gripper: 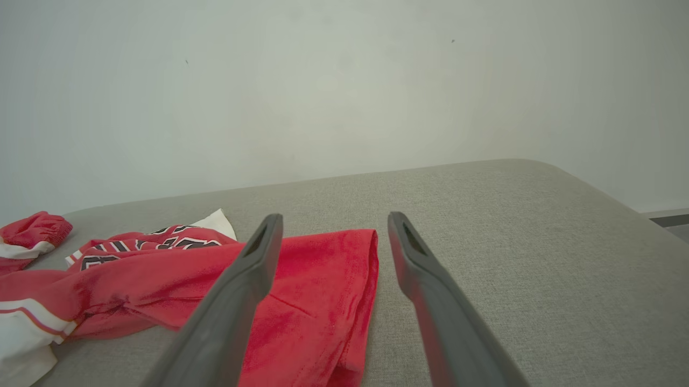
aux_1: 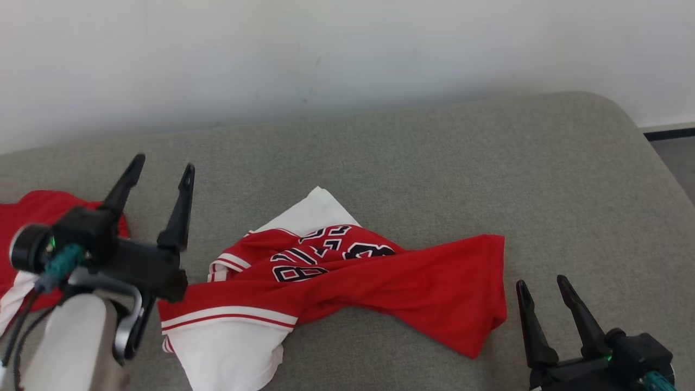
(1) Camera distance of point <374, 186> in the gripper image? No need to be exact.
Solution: 418 mm.
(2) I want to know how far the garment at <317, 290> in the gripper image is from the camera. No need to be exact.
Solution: 201 mm.
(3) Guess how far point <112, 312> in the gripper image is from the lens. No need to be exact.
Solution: 219 mm.
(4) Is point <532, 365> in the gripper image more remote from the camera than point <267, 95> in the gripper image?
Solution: No.
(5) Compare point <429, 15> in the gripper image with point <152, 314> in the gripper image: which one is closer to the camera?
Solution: Point <152, 314> in the gripper image.
